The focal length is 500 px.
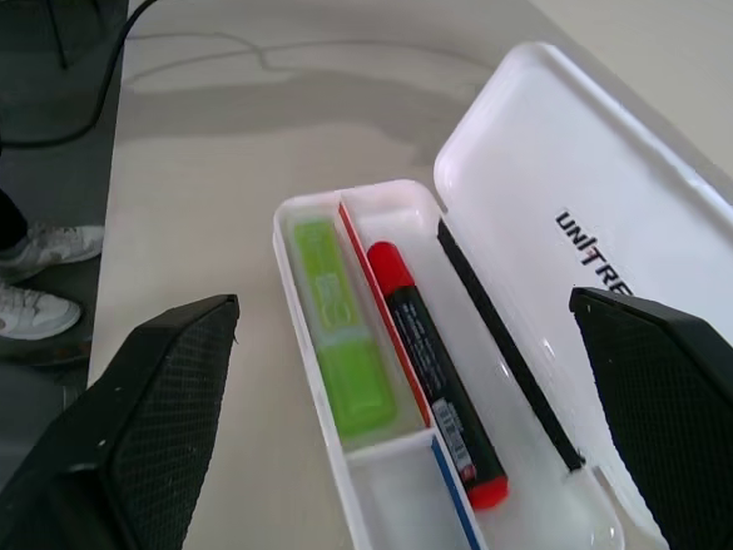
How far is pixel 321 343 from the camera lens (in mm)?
199

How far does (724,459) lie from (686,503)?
1.0cm

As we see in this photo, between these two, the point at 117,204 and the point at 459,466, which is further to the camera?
the point at 117,204

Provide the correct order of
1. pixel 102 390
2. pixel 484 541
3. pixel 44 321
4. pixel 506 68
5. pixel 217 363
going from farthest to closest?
pixel 44 321 → pixel 506 68 → pixel 484 541 → pixel 217 363 → pixel 102 390

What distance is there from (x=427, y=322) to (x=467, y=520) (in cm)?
7.5

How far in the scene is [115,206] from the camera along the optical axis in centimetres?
26.5

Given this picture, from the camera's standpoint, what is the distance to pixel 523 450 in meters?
0.20

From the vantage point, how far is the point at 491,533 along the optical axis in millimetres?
179

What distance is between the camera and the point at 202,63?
349 mm

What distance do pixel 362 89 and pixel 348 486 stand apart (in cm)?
26.5

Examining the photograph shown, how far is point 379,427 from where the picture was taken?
0.19 m

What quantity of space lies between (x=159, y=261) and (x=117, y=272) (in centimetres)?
2.0

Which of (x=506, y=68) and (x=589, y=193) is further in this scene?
(x=506, y=68)

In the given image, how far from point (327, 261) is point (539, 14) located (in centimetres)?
35.5

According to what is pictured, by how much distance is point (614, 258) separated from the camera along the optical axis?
0.590 ft

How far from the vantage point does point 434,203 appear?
0.27 m

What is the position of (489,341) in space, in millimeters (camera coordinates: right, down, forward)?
(57, 31, 231)

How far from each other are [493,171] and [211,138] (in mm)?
173

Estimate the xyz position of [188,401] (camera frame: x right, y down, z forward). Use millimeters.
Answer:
(-27, 19, 76)

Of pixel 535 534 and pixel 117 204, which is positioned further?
pixel 117 204

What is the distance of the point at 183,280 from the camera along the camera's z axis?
0.790 ft

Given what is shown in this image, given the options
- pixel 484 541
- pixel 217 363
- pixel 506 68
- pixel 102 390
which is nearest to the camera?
pixel 102 390

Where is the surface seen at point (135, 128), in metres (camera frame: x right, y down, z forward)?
(-0.143, -0.091, 0.304)
